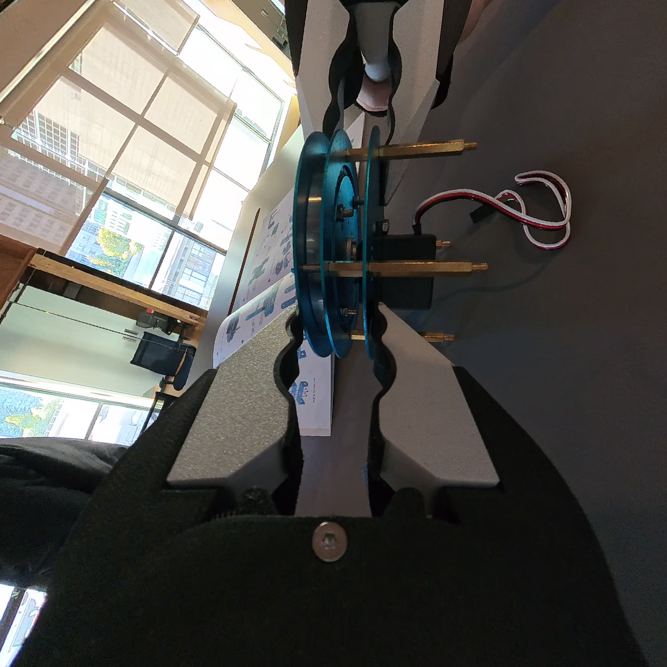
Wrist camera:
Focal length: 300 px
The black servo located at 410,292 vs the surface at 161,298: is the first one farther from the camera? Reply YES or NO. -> NO.
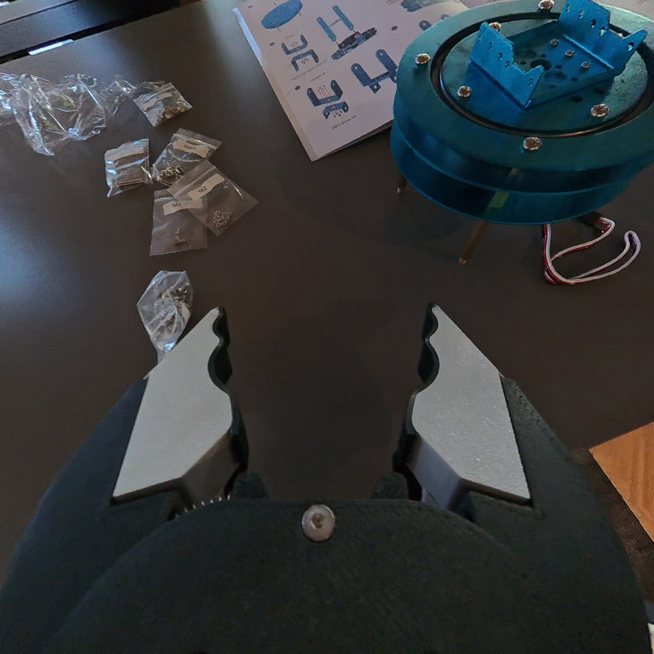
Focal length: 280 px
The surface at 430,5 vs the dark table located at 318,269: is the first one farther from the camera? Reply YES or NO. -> YES.
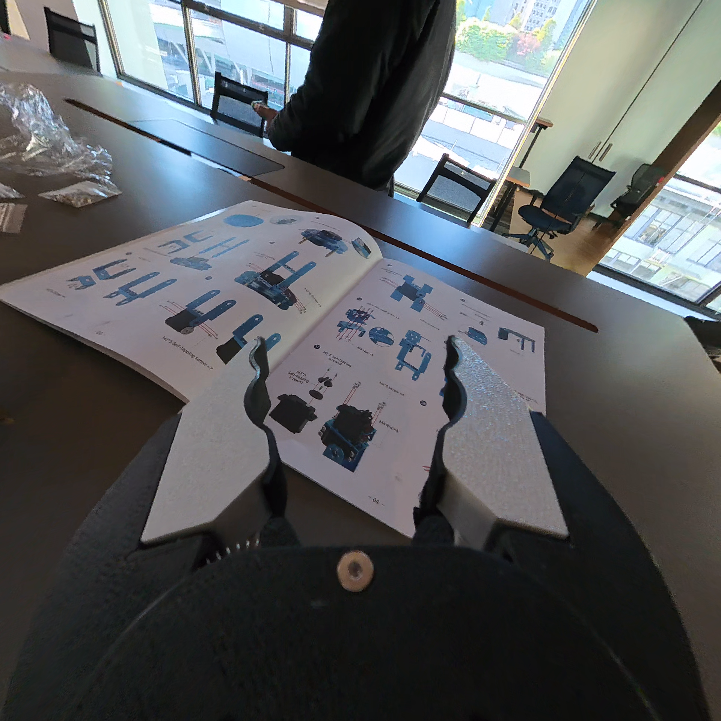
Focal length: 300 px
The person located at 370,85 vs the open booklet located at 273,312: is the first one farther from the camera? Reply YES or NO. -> YES.
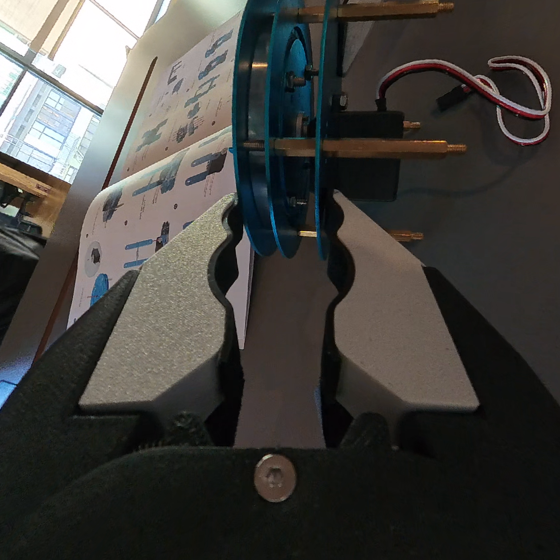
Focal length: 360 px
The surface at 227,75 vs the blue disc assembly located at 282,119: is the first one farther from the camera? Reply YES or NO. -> YES.
